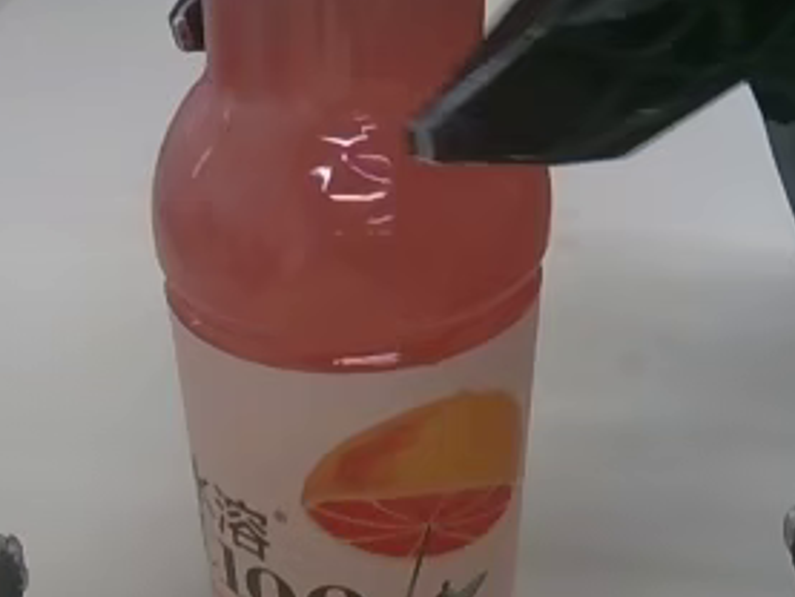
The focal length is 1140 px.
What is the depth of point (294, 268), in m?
0.159
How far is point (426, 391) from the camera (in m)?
0.168
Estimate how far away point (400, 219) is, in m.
0.155
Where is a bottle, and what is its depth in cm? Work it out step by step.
Pixel: (351, 282)
Edge pixels: (167, 279), (538, 279)
Size in the image = 538 - 167 = 371 px
True size: about 5.5 cm
Depth = focal length * true size / size in the image = 1140 * 5.5 / 371 = 16.9 cm
